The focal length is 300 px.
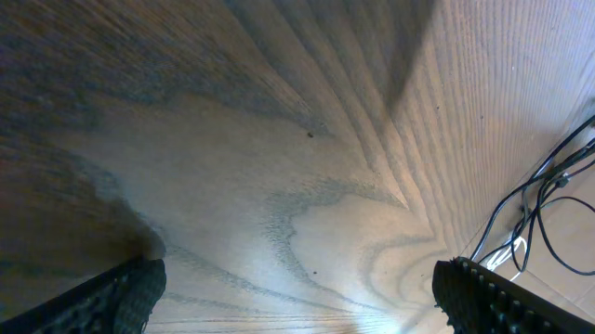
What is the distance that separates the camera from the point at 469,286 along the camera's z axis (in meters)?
0.082

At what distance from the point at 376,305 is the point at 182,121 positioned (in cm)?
27.8

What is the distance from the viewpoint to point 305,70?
88 millimetres

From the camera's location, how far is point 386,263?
0.763 feet

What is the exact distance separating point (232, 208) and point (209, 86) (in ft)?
0.145

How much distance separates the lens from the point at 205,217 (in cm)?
9.8

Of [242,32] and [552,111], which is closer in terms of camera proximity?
[242,32]

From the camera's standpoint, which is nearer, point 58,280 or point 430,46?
point 58,280

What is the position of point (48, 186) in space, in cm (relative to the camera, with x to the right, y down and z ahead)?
(-5.6, 0.4, 6.6)

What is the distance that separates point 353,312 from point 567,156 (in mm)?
403

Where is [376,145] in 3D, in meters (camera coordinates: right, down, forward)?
(0.033, -0.010, 0.131)

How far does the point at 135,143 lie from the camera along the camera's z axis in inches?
2.82

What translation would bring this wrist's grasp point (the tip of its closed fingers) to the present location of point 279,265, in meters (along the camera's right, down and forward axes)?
(-0.009, 0.013, 0.047)

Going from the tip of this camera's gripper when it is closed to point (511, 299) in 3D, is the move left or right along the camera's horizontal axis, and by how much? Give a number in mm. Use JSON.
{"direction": "right", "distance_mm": 49}

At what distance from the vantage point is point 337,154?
119 mm

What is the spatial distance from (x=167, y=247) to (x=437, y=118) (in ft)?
0.435

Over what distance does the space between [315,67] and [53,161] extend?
0.069 meters

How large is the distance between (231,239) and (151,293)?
0.031 m

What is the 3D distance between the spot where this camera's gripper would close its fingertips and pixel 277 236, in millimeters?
33

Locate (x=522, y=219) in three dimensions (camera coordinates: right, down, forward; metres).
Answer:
(0.376, 0.088, 0.505)

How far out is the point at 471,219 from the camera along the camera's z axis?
0.316 m

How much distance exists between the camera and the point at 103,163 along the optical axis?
70 millimetres

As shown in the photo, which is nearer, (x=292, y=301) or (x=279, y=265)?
(x=279, y=265)

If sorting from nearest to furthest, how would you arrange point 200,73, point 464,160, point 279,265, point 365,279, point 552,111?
point 200,73
point 279,265
point 464,160
point 365,279
point 552,111

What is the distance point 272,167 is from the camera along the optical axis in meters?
0.103

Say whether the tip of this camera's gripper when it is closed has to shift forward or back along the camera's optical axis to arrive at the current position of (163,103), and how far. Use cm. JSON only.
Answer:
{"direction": "back", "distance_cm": 2.5}

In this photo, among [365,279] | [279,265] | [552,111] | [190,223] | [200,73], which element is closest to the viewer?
[200,73]
